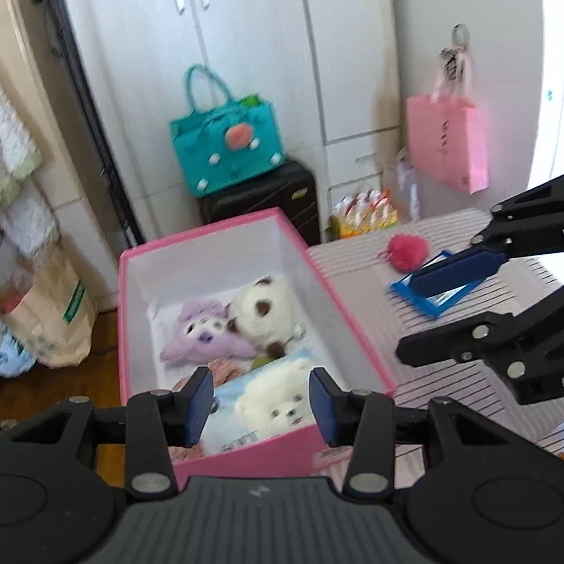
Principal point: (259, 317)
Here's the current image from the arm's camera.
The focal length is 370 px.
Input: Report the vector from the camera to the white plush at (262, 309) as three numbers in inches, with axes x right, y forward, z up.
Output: 0.2, 15.9, -0.8
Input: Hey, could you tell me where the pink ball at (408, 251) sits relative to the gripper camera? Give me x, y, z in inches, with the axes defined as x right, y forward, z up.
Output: 8.3, 19.2, 2.1
